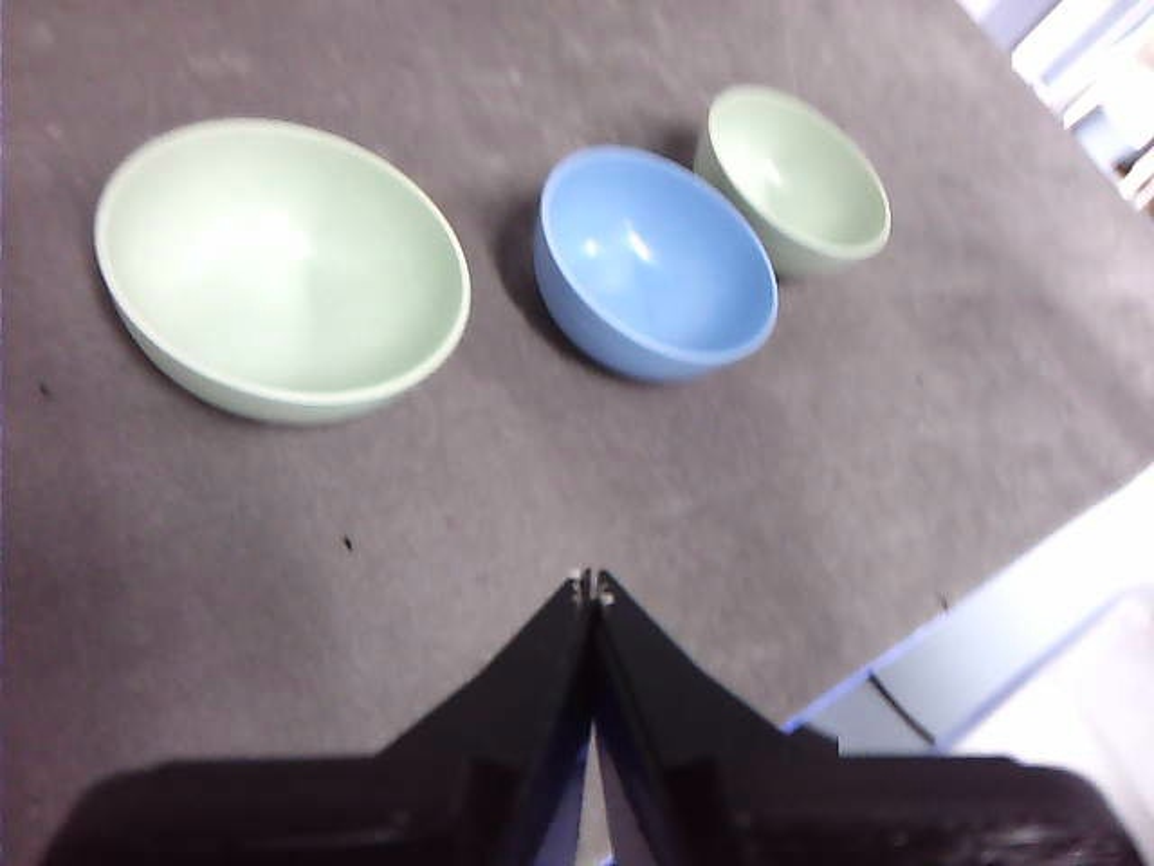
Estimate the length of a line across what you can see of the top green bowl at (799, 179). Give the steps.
Physical size ≈ 14.0 cm
Edge pixels: (724, 93), (857, 259)
Size in pixels = sqrt((857 - 724)^2 + (259 - 93)^2) = 213 px
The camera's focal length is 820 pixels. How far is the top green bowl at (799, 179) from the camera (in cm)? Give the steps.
Distance = focal length * physical size / size in pixels = 820 * 14.0 / 213 = 53.9 cm
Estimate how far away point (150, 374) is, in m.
0.329
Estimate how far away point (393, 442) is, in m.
0.361
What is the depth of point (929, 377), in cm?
56.1
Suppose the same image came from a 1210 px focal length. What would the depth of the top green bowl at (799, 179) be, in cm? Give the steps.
Distance = focal length * physical size / size in pixels = 1210 * 14.0 / 213 = 79.5 cm
